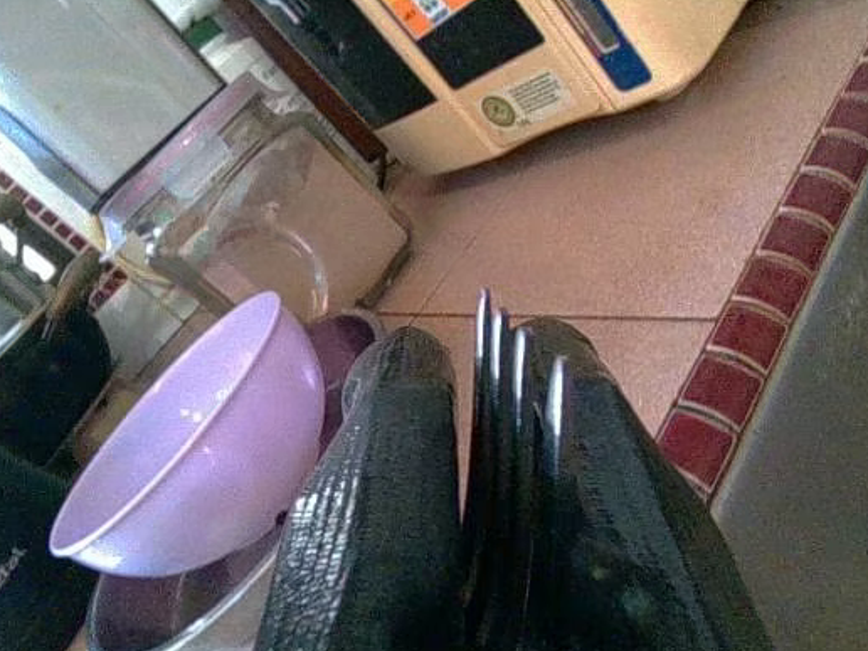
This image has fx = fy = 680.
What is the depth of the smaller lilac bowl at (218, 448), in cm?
27.0
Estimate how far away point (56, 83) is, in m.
0.342
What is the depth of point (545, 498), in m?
0.065
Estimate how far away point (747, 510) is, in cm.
18.0
